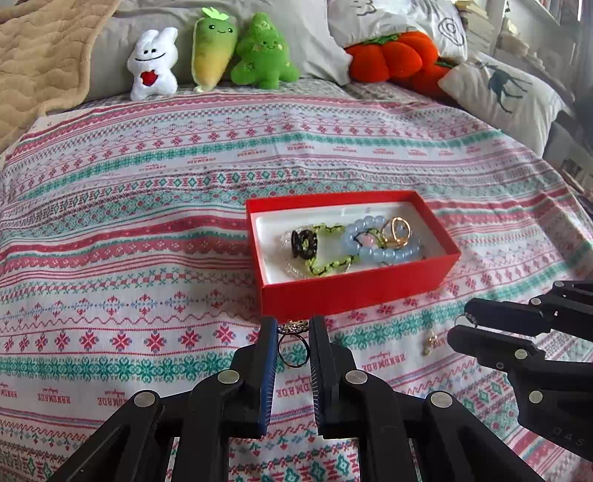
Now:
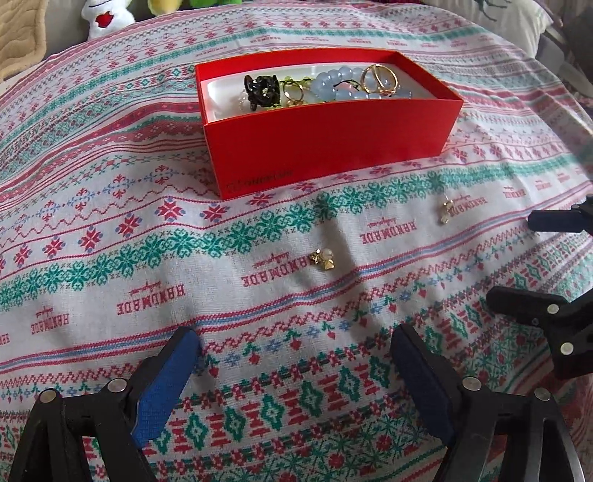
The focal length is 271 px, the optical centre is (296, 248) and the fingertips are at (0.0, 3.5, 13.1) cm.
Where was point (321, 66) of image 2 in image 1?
[350, 208]
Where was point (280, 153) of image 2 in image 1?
[312, 303]
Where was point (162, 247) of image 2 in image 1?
[220, 364]
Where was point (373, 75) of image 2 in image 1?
[390, 229]
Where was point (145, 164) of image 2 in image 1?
[200, 284]
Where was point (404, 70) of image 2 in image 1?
[417, 210]
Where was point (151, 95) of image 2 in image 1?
[200, 203]
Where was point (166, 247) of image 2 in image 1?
[224, 365]
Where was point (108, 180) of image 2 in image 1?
[169, 293]
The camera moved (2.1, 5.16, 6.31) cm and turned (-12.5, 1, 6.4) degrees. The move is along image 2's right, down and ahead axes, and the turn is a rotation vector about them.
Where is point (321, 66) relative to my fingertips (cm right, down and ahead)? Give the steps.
Same point in image 1: (350, 208)
Lens distortion: too large to triangulate
Depth ≈ 19.3 cm
Right of the camera ≈ 2.1 cm
Down from the camera ≈ -15.5 cm
From the fingertips = (right, down, depth) - fingertips = (2.1, -15.5, 19.3) - (0.0, 3.5, 13.1) = (2.1, -19.0, 6.2) cm
Between the fingers? no
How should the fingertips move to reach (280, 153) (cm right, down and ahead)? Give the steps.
Same point in image 1: (312, 303)
Lens distortion: small
With the camera's turn undone = (312, 303) rotated by (12.5, -1, -6.4) degrees = (310, 241)
Parallax in y = 241 - 153 = 88 px
Pixels from centre = 241 - 248 = -7 px
Depth = (focal length · move down - pixels from centre · move ahead) / parallax = (271 · 5.16 - (-7) · 6.31) / 88 = (1398.36 - (-44.17)) / 88 = 1442.53 / 88 = 16.4 cm
Right of the camera ≈ -1.0 cm
Down from the camera ≈ -6.0 cm
From the fingertips = (right, down, depth) - fingertips = (-1.0, -6.0, 16.4) - (0.0, 3.5, 13.1) = (-1.0, -9.5, 3.3) cm
Between the fingers? no
